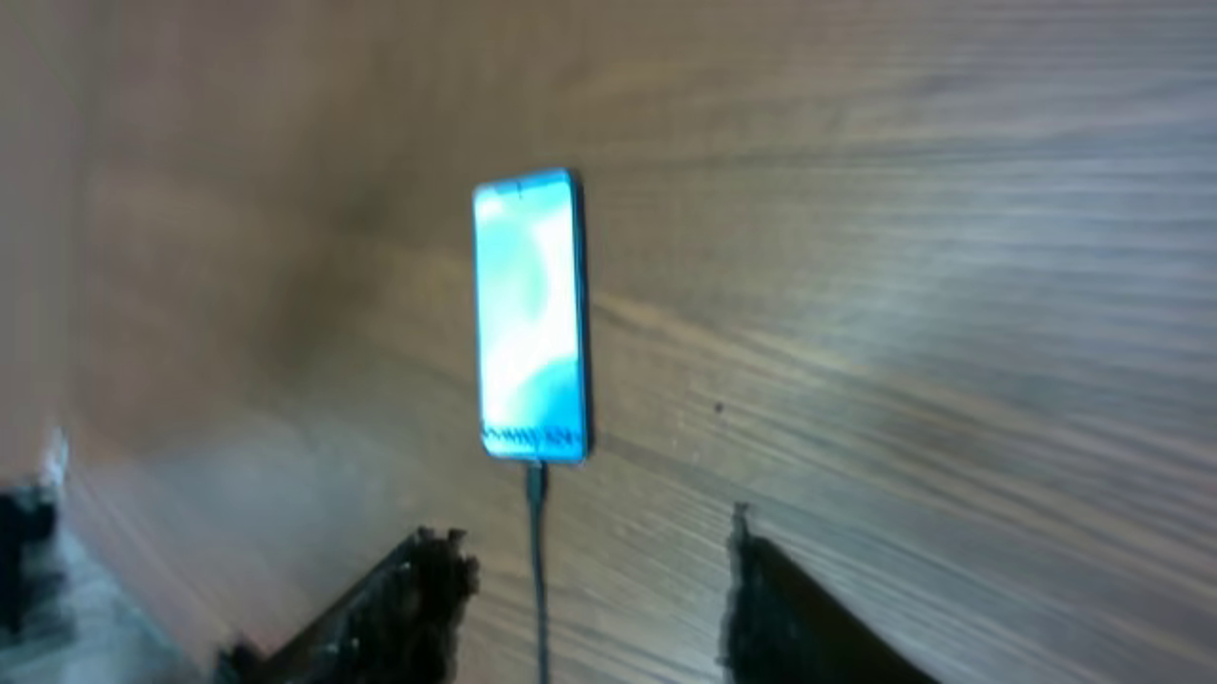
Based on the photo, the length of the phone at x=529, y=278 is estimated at 16.3 centimeters.
